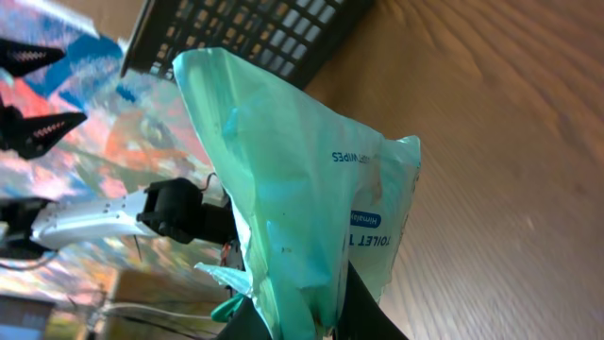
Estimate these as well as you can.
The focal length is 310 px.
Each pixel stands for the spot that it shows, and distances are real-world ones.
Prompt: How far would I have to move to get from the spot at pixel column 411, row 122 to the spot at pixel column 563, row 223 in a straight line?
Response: ~16.5 centimeters

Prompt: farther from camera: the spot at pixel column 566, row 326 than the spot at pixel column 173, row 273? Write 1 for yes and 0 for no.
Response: 0

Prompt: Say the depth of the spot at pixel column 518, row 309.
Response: ~19.8 centimeters

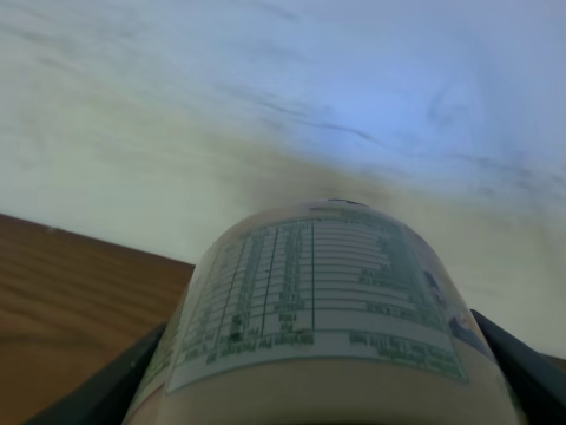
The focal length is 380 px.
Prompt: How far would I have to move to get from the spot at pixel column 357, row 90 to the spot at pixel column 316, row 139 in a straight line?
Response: ~3.2 centimeters

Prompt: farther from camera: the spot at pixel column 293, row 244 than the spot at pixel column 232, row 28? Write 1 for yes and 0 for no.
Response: 0

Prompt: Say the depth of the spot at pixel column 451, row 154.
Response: ~17.0 centimeters

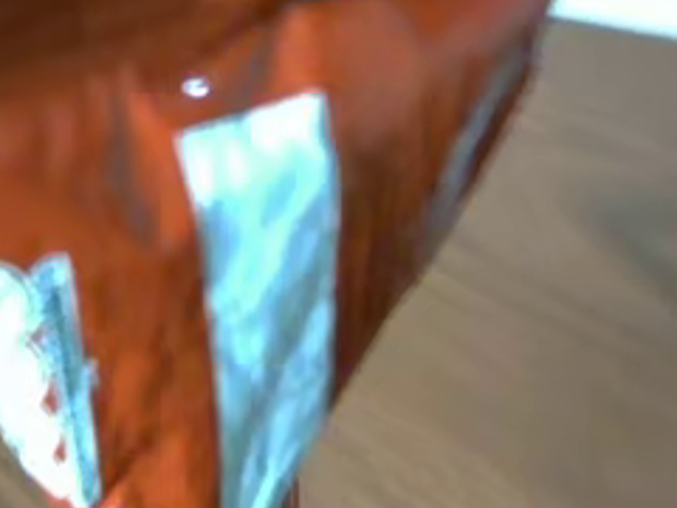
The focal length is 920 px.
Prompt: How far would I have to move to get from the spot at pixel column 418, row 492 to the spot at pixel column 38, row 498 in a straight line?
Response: ~15.9 centimeters

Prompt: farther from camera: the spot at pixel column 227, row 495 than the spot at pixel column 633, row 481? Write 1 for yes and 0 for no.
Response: 0

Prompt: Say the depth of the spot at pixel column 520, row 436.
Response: ~35.7 centimeters

